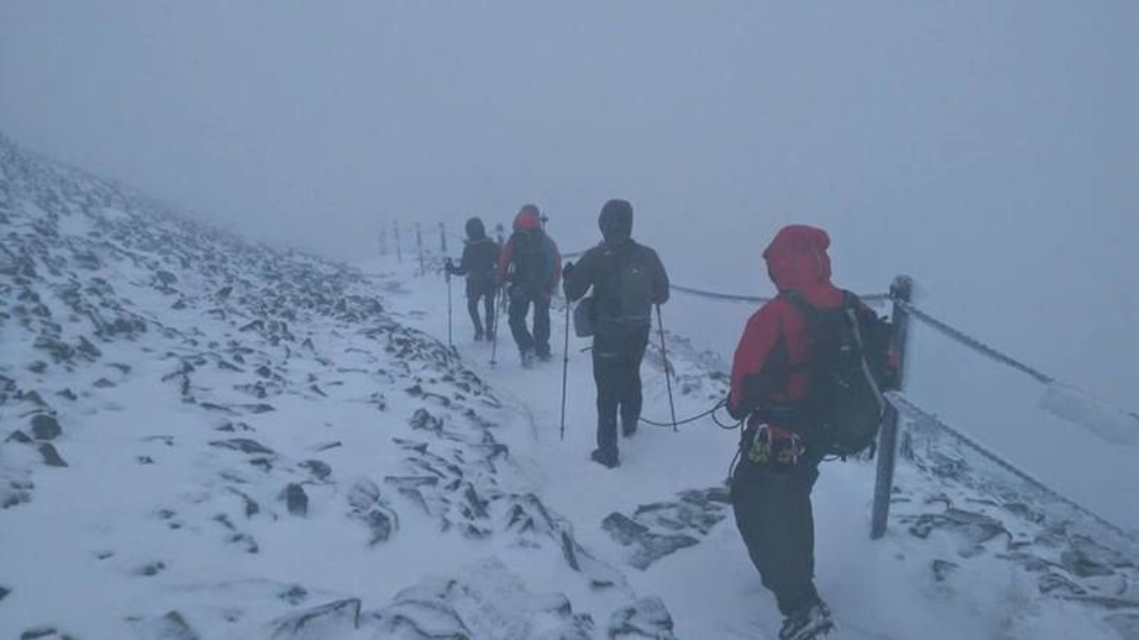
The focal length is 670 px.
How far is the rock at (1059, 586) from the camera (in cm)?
461.7
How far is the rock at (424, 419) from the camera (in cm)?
702.7
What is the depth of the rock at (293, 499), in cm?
477.0
